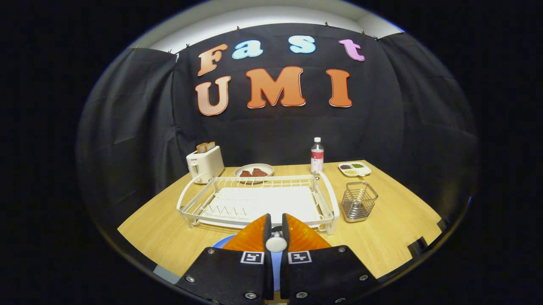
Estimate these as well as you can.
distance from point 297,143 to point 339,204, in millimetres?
514 millimetres
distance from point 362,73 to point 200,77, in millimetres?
1105 millimetres
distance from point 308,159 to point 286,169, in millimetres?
190 millimetres
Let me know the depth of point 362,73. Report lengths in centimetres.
60.0 centimetres
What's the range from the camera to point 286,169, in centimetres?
72.5 centimetres
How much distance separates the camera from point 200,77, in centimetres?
70.7 centimetres
